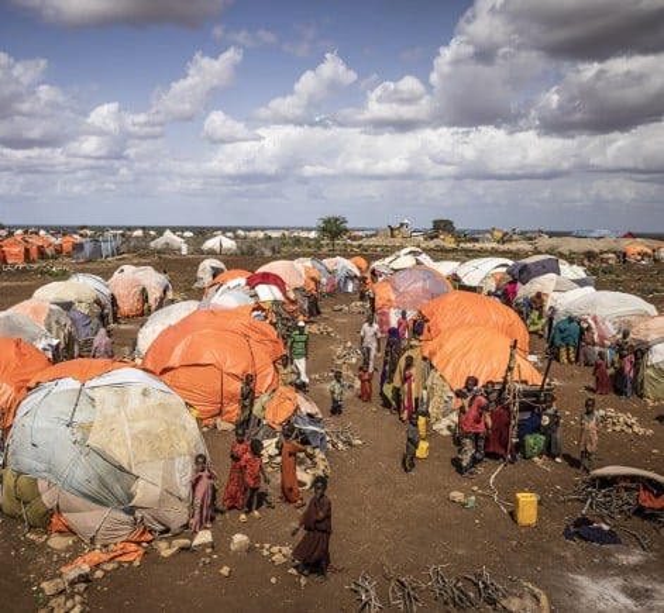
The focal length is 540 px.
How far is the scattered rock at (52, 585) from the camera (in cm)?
729.3
